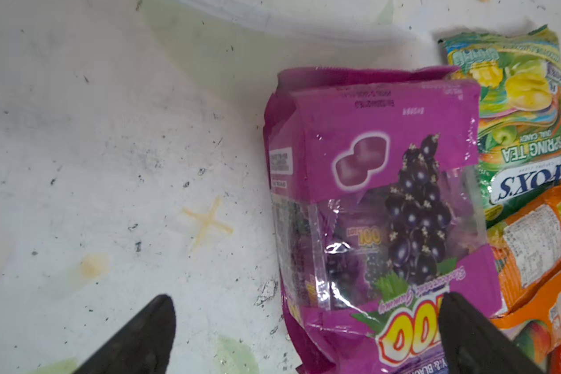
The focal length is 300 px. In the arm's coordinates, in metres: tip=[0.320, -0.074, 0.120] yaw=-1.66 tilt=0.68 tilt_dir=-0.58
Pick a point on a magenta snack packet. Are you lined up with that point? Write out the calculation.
Magenta snack packet: pixel (371, 140)
Going straight down, the gripper lands at: (247, 246)
Offset right in the image: about 0.053 m
Offset up in the image: about 0.059 m
Image right, in the arm's axes = (cos(yaw), sin(yaw)) = (cos(-1.66), sin(-1.66)) = (-0.089, -0.996)
Image up, in the arm's axes = (-sin(yaw), cos(yaw)) = (0.996, -0.089)
Move = offset right * image right + offset up * image up = 0.053 * (-0.089, -0.996) + 0.059 * (0.996, -0.089) = (0.054, -0.058) m
New position = tip + move = (0.320, -0.074) + (0.054, -0.058) = (0.374, -0.132) m
Length of the move = sqrt(0.054^2 + (-0.058)^2) = 0.079 m
Lined up (within 0.02 m)? 0.079 >= 0.02, so no
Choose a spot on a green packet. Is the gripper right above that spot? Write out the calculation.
Green packet: pixel (513, 65)
Going straight down, the gripper lands at: (247, 246)
Offset right in the image: about 0.222 m
Offset up in the image: about 0.131 m
Image right, in the arm's axes = (cos(yaw), sin(yaw)) = (cos(-1.66), sin(-1.66)) = (-0.089, -0.996)
Image up, in the arm's axes = (-sin(yaw), cos(yaw)) = (0.996, -0.089)
Move = offset right * image right + offset up * image up = 0.222 * (-0.089, -0.996) + 0.131 * (0.996, -0.089) = (0.111, -0.233) m
New position = tip + move = (0.320, -0.074) + (0.111, -0.233) = (0.431, -0.307) m
Length of the move = sqrt(0.111^2 + (-0.233)^2) = 0.258 m
Lined up (within 0.02 m)? 0.258 >= 0.02, so no
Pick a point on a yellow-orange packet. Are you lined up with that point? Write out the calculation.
Yellow-orange packet: pixel (543, 234)
Going straight down, the gripper lands at: (247, 246)
Offset right in the image: about 0.241 m
Offset up in the image: about -0.005 m (measured parallel to the ground, though from here the point appears above the landing spot)
Image right, in the arm's axes = (cos(yaw), sin(yaw)) = (cos(-1.66), sin(-1.66)) = (-0.089, -0.996)
Image up, in the arm's axes = (-sin(yaw), cos(yaw)) = (0.996, -0.089)
Move = offset right * image right + offset up * image up = 0.241 * (-0.089, -0.996) + (-0.005) * (0.996, -0.089) = (-0.026, -0.240) m
New position = tip + move = (0.320, -0.074) + (-0.026, -0.240) = (0.294, -0.314) m
Length of the move = sqrt((-0.026)^2 + (-0.240)^2) = 0.241 m
Lined up (within 0.02 m)? 0.241 >= 0.02, so no
